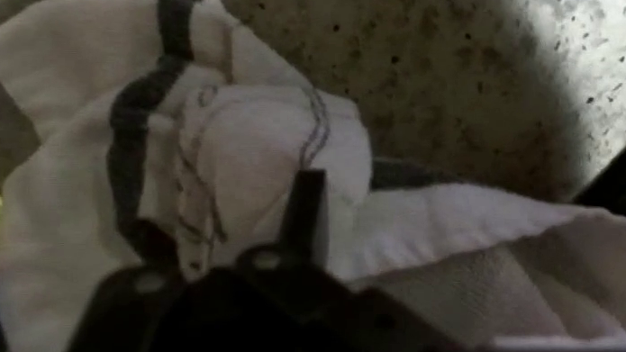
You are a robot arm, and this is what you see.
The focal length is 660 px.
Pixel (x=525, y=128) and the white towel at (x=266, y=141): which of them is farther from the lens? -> Pixel (x=525, y=128).
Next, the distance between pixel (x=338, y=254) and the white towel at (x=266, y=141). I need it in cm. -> About 3.6 cm.
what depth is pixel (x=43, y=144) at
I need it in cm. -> About 22.0 cm.
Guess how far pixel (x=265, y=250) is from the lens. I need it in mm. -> About 119 mm.
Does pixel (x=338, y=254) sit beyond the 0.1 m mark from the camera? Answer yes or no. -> Yes.
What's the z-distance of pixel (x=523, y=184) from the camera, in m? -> About 0.237 m.
